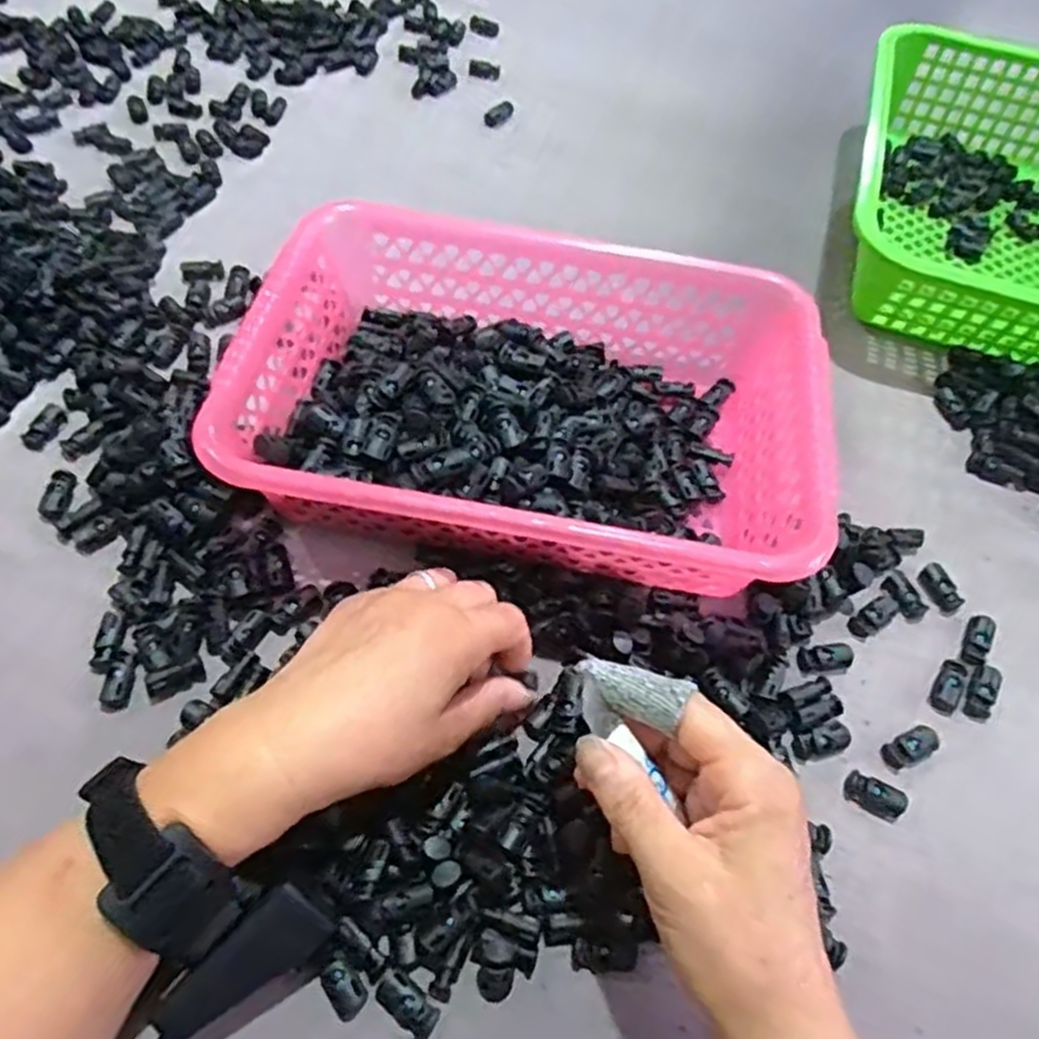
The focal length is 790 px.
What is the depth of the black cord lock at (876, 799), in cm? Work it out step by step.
Edges: (844, 780), (905, 811)
Physical size ~ 3.4 cm
Apparent size = sqrt((905 - 844)**2 + (811 - 780)**2) = 68 px
Distance = focal length * physical size / apparent size = 790 * 3.4 / 68 = 39.5 cm
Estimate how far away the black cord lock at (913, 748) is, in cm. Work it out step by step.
Edges: (884, 762), (937, 733)
Physical size ~ 3.1 cm
Apparent size = sqrt((937 - 884)**2 + (762 - 733)**2) = 60 px
Distance = focal length * physical size / apparent size = 790 * 3.1 / 60 = 40.8 cm
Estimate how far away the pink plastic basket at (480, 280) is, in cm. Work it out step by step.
Edges: (212, 373), (836, 486)
Physical size ~ 36.2 cm
Apparent size = sqrt((836 - 212)**2 + (486 - 373)**2) = 634 px
Distance = focal length * physical size / apparent size = 790 * 36.2 / 634 = 45.1 cm
